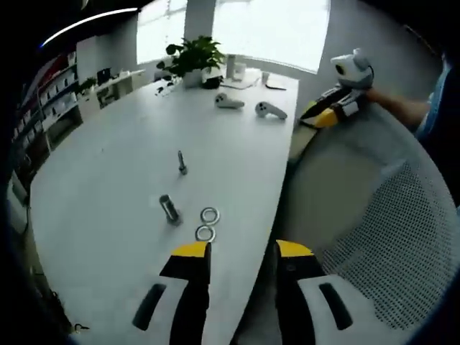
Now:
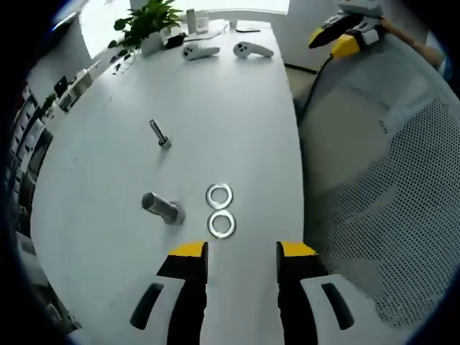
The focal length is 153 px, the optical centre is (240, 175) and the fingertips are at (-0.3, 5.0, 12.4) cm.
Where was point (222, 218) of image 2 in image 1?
[207, 230]
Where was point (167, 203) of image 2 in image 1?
[174, 208]
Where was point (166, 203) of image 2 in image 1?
[174, 207]
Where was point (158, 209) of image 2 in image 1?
[168, 207]
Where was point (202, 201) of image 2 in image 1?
[197, 216]
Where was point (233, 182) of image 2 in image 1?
[223, 208]
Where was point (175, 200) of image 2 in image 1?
[179, 209]
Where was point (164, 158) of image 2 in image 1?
[180, 180]
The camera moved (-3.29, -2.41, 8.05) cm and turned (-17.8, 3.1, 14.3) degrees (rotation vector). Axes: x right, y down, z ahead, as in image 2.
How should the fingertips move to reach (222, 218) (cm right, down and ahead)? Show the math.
Same point in image 1: (207, 230)
Lens distortion: too large to triangulate
Estimated depth ≈ 18.9 cm
Right of the camera ≈ -2.3 cm
Down from the camera ≈ 5.5 cm
Offset = (right, down, depth) - fingertips = (-2.3, 5.5, 18.9) - (-0.3, 5.0, 12.4) = (-2.0, 0.5, 6.5) cm
Between the fingers? no
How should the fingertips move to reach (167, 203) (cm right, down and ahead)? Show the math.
Same point in image 1: (174, 208)
Lens distortion: too large to triangulate
Estimated depth ≈ 15.6 cm
Right of the camera ≈ -8.3 cm
Down from the camera ≈ 3.2 cm
Offset = (right, down, depth) - fingertips = (-8.3, 3.2, 15.6) - (-0.3, 5.0, 12.4) = (-8.0, -1.8, 3.2) cm
Between the fingers? no
